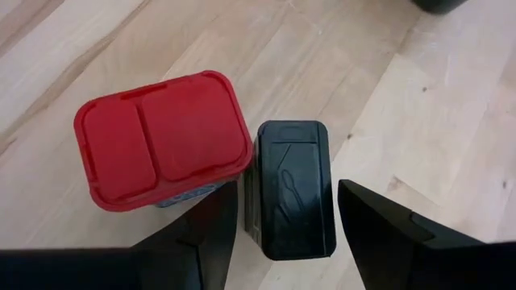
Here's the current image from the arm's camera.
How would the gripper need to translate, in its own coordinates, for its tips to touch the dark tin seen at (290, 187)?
2 millimeters to the right, 3 millimeters up and 2 millimeters back
